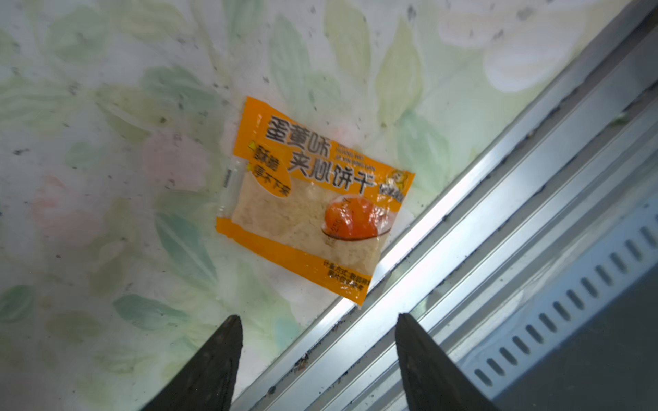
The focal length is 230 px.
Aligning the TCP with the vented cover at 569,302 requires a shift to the right.
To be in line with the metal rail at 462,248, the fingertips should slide 3 inches right.
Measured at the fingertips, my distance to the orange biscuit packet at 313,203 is 2 inches.
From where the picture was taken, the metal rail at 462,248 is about 6 inches away.
